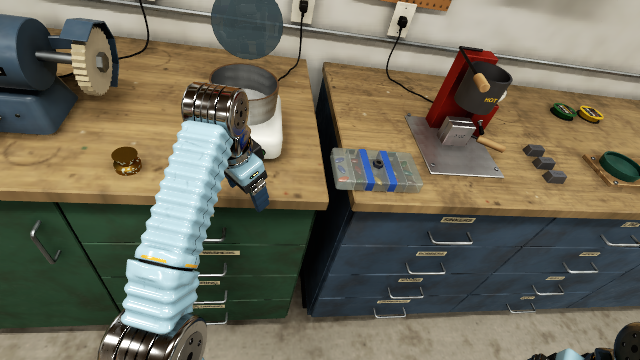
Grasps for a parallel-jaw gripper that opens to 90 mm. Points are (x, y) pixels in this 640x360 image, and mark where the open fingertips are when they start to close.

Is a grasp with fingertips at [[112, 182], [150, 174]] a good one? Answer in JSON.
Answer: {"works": false, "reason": "misses"}

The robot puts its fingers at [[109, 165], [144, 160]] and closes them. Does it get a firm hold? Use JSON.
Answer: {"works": true}

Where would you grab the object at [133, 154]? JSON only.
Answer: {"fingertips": [[109, 168], [146, 161]]}

